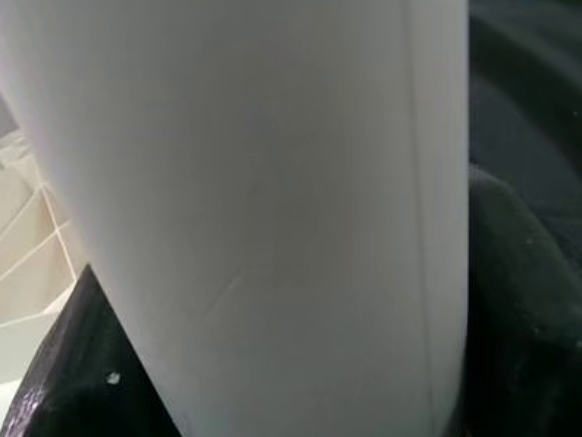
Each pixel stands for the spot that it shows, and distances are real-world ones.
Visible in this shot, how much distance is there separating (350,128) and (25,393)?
4.2 cm

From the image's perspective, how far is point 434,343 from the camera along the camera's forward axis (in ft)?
0.20

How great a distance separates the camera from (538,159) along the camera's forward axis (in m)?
0.31

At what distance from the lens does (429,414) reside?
0.211 feet

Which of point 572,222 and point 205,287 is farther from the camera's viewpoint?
point 572,222

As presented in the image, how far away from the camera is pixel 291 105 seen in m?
0.05

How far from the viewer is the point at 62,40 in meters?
0.05

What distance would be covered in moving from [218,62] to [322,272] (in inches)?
0.81

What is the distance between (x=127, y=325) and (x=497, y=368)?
3.7cm

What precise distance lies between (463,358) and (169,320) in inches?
1.23

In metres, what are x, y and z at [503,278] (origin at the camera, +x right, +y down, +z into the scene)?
(0.021, 0.006, 0.061)

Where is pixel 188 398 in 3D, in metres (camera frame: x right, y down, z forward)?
(-0.010, 0.018, 0.060)

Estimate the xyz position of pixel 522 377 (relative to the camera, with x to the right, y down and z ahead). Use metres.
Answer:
(0.022, 0.015, 0.059)

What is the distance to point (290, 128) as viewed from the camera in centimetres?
5.3

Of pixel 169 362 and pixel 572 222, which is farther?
pixel 572 222

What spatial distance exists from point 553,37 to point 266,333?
0.46m

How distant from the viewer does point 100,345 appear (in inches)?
2.42

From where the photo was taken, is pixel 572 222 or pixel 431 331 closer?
pixel 431 331

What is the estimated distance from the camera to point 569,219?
0.874 feet

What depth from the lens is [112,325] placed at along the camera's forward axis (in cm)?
6.3
